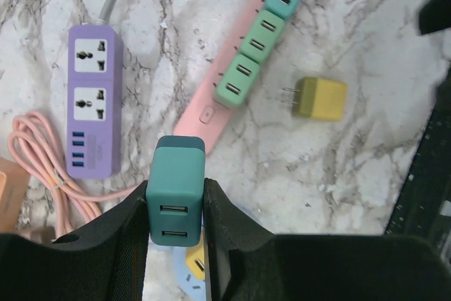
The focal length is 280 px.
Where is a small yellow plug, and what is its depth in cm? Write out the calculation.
Location: (321, 93)
Edge pixels: (295, 94), (344, 102)
Size in pixels = √((344 − 295)² + (102 − 94)²) = 50 px
Actual size ≈ 4.9 cm
Depth = focal length × actual size ÷ size in pixels = 280 × 4.9 ÷ 50 = 27.4 cm
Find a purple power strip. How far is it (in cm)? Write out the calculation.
Location: (96, 43)
Edge pixels: (92, 178), (96, 25)
Size in pixels = √((96 − 92)² + (178 − 25)²) = 153 px
Actual size ≈ 15.6 cm
Depth = focal length × actual size ÷ size in pixels = 280 × 15.6 ÷ 153 = 28.5 cm
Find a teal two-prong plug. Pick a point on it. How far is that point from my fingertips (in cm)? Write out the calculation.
Where the fingertips would meet: at (177, 186), depth ≈ 14.9 cm
Teal two-prong plug: at (239, 77), depth ≈ 23.2 cm
Forward = object depth − fingertip depth = 23.2 − 14.9 = 8.3 cm
Right of the fingertips ≈ 4.8 cm
Down from the fingertips ≈ -8.2 cm
Distance = √(forward² + right² + down²) = √(8.3² + 4.8² + (-8.2)²) = 12.6 cm
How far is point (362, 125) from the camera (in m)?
0.303
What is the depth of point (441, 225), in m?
0.306
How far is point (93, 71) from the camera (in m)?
0.281
